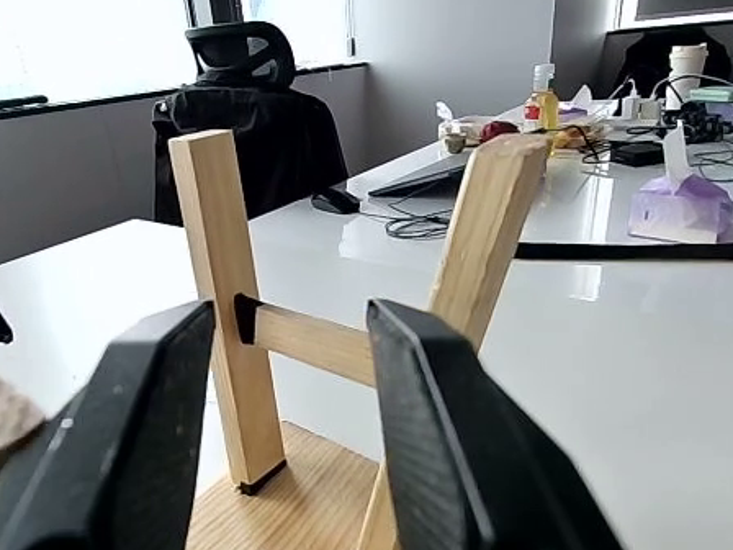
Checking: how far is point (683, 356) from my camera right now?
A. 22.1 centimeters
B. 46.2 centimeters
B
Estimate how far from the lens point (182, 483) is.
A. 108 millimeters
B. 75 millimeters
B
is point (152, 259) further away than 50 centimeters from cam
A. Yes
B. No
A
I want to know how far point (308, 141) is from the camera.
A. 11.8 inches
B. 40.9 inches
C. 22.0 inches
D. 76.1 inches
B
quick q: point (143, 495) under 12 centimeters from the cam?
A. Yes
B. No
A
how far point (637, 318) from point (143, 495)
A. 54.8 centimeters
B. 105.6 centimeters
A
